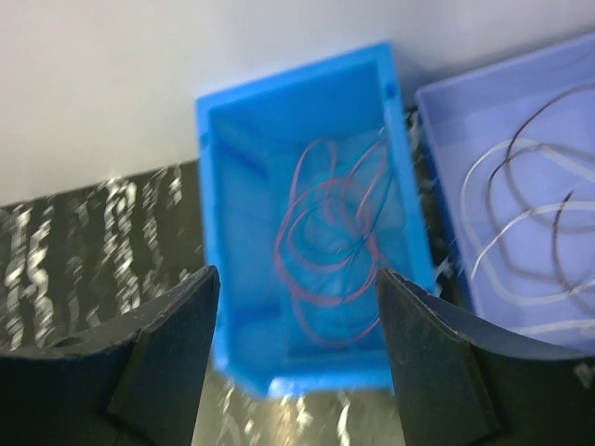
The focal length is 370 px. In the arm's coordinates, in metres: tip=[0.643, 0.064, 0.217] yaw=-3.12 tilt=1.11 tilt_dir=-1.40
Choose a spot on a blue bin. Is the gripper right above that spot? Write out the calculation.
Blue bin: pixel (257, 125)
Where the gripper would land: (362, 290)
Offset right in the image ≈ -0.074 m
Offset up in the image ≈ 0.140 m
Image right, in the arm's axes = (cos(yaw), sin(yaw)) = (cos(-3.12), sin(-3.12)) = (-1.000, -0.022)
Image up, in the arm's axes = (-sin(yaw), cos(yaw)) = (0.022, -1.000)
Move = offset right × image right + offset up × image up = -0.074 × (-1.000, -0.022) + 0.140 × (0.022, -1.000) = (0.077, -0.138) m
New position = tip + move = (0.643, 0.064) + (0.077, -0.138) = (0.720, -0.074) m
Distance to move = √(0.077² + (-0.138)²) = 0.158 m
Lined up (within 0.02 m)? 0.158 ≥ 0.02, so no
